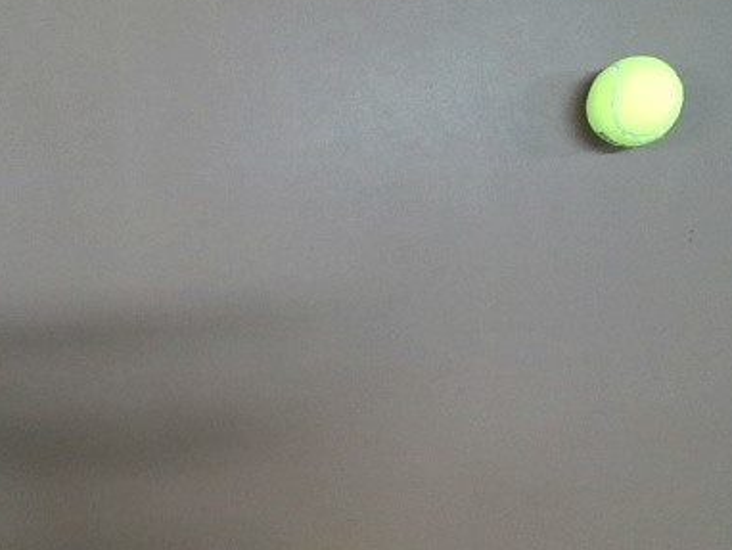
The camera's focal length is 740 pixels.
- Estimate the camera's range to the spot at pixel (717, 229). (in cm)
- 65.6 centimetres
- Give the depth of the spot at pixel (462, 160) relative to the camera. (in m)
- 0.634 metres
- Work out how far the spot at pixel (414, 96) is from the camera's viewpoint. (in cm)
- 62.5 centimetres
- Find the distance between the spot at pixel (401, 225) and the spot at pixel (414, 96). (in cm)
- 10.4 centimetres
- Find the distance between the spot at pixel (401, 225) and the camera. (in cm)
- 63.7 centimetres
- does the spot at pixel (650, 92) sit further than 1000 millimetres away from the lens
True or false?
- false
